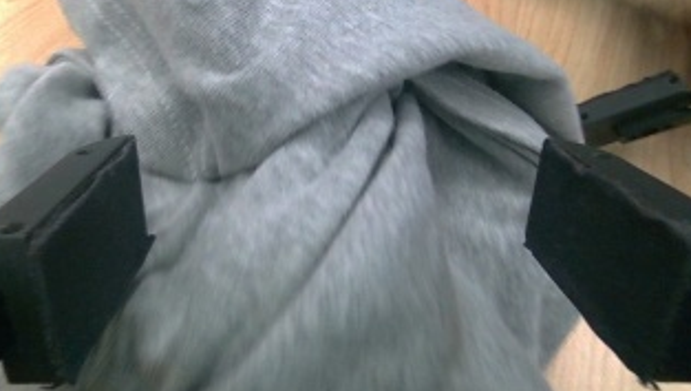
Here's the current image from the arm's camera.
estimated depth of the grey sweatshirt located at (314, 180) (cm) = 9.5
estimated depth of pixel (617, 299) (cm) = 8.0
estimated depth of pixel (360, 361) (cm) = 7.8
